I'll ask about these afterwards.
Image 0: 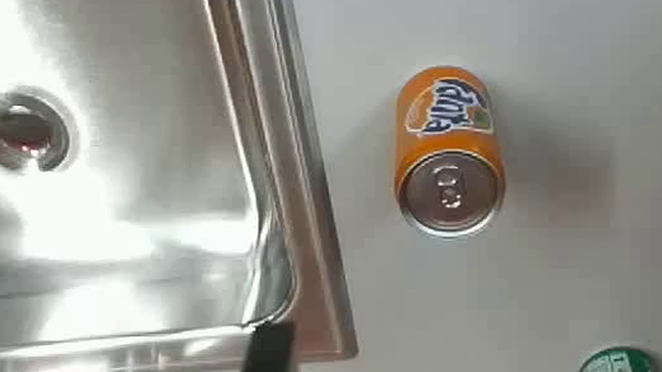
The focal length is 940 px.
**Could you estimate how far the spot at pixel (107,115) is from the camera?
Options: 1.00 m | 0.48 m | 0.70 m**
0.70 m

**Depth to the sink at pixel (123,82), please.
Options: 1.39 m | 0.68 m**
0.68 m

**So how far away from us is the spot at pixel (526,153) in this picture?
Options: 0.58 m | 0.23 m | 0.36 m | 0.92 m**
0.58 m

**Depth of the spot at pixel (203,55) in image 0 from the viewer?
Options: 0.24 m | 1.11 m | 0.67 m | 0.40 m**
0.67 m

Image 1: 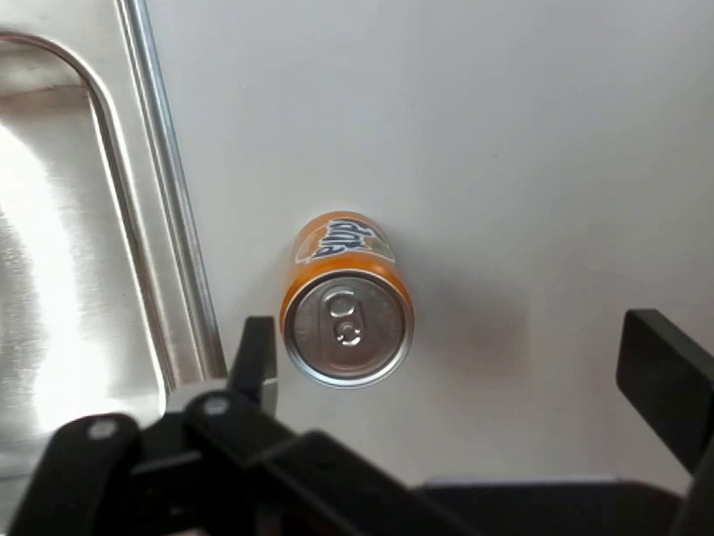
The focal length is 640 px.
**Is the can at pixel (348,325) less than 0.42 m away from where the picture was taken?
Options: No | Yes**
Yes

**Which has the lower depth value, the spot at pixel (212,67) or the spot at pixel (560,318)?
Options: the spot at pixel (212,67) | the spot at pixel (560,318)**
the spot at pixel (212,67)

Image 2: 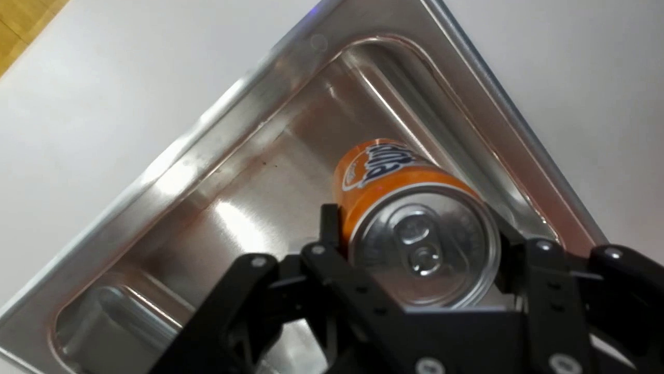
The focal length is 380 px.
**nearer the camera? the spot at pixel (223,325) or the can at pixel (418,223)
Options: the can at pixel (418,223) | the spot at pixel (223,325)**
the spot at pixel (223,325)

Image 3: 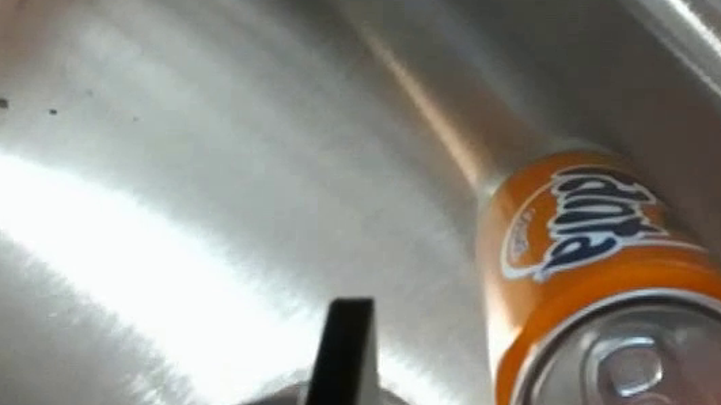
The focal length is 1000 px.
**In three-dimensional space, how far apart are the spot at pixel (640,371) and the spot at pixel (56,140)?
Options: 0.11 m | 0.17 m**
0.17 m

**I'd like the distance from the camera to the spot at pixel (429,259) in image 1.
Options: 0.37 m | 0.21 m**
0.37 m

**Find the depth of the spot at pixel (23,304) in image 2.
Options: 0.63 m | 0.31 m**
0.31 m

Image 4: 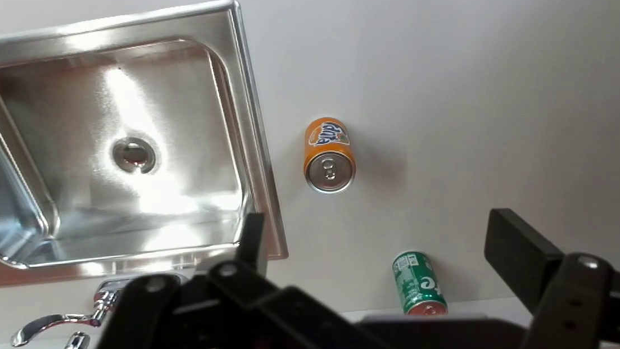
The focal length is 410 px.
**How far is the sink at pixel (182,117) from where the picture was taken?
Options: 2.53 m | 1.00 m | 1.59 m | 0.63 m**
0.63 m

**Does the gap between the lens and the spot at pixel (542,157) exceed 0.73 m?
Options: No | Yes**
No

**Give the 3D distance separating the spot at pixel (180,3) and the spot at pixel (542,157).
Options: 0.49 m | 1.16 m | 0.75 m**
0.49 m

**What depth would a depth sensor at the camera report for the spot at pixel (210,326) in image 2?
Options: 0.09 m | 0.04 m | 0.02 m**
0.09 m

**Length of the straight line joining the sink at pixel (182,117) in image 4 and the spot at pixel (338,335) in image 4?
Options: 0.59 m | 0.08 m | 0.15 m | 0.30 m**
0.59 m

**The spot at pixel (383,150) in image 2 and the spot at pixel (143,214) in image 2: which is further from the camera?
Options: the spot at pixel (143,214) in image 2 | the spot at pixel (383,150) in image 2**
the spot at pixel (143,214) in image 2

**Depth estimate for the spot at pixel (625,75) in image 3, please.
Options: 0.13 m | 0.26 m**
0.26 m

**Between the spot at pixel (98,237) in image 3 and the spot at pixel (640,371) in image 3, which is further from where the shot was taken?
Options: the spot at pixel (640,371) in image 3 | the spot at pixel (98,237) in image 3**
the spot at pixel (98,237) in image 3

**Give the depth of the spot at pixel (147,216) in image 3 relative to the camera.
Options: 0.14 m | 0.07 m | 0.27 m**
0.27 m

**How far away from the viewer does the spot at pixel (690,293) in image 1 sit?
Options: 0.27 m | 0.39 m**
0.39 m

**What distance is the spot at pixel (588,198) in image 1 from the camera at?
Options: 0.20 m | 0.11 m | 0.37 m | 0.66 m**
0.37 m

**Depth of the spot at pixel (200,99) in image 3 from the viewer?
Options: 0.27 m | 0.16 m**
0.27 m

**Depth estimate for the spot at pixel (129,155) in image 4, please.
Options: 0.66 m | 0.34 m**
0.66 m

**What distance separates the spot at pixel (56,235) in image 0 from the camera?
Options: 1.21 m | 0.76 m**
0.76 m

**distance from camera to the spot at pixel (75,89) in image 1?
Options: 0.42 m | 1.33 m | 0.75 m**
0.42 m

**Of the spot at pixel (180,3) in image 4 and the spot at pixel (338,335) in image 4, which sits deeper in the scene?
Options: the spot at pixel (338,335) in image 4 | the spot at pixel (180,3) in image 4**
the spot at pixel (180,3) in image 4

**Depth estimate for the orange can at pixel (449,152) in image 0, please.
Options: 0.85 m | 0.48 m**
0.48 m

